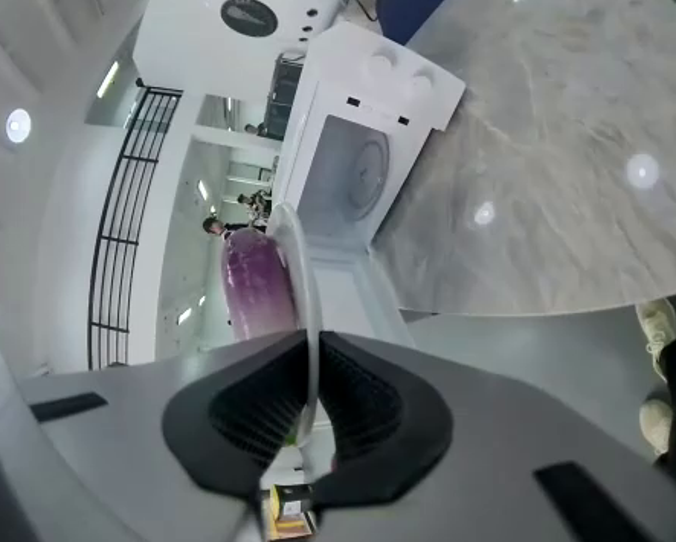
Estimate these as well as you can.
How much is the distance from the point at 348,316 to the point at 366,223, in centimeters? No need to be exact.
24cm

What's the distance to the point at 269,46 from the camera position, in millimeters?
2150mm

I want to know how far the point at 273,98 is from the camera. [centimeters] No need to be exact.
270cm

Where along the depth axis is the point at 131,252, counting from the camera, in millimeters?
2994mm

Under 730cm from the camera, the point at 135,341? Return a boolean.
true

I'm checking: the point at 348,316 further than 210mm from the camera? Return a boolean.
true

